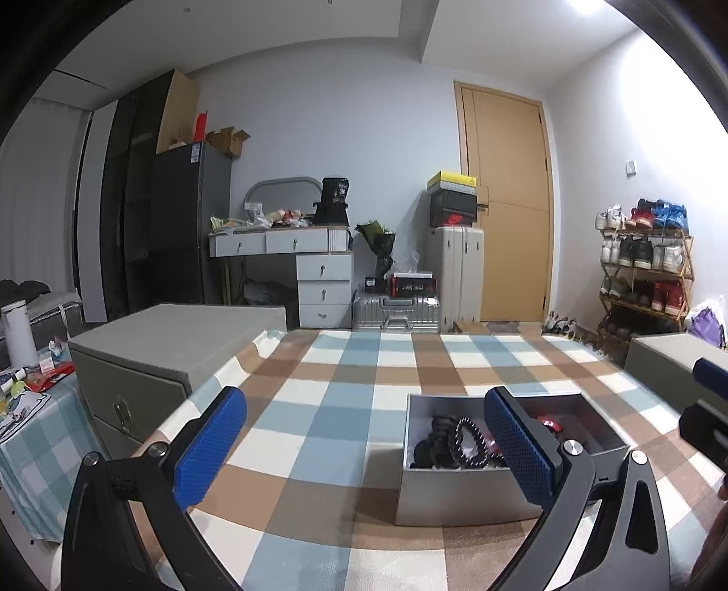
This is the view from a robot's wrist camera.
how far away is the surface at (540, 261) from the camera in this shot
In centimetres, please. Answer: 208.8 centimetres
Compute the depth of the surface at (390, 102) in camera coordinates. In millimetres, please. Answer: 1802 millimetres
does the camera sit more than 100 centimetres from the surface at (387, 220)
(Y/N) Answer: Y
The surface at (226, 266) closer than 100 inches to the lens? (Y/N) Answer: Y
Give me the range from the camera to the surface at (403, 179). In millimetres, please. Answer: 1966 millimetres
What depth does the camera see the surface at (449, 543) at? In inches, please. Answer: 5.5 inches
